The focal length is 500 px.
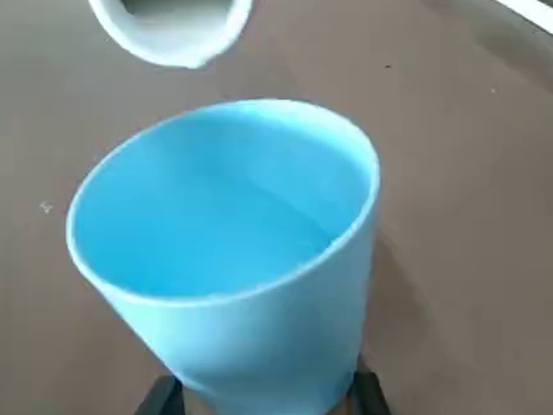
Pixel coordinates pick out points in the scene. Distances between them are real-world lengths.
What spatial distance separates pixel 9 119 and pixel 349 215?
321mm

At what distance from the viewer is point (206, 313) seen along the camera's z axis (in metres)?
0.094

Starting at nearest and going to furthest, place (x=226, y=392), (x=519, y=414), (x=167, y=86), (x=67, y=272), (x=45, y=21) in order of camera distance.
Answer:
1. (x=226, y=392)
2. (x=519, y=414)
3. (x=67, y=272)
4. (x=167, y=86)
5. (x=45, y=21)

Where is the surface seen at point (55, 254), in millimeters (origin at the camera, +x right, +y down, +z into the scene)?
(-107, 23, 243)

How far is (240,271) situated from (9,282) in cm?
13.8

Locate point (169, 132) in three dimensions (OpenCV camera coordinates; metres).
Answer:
(-0.029, -0.021, 0.138)

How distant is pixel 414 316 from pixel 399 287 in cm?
1.4

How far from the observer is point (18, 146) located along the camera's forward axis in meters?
0.332

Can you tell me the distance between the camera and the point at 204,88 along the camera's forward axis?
0.343 meters

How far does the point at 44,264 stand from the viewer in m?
0.239

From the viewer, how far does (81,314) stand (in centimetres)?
21.1

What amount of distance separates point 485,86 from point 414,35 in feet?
0.283

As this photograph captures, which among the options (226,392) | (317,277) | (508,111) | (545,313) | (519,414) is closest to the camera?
(317,277)

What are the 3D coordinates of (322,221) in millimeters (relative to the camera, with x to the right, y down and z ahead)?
(14, 4, 145)

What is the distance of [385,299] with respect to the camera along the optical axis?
0.610 ft

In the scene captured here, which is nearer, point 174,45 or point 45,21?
point 174,45

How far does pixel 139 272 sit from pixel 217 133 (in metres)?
0.044

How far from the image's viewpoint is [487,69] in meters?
0.295

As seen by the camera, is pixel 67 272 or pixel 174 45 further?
pixel 67 272

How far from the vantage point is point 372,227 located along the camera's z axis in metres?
0.110

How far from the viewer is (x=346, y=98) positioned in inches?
11.77

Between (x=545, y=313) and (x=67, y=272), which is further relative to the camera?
(x=67, y=272)

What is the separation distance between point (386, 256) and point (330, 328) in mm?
96
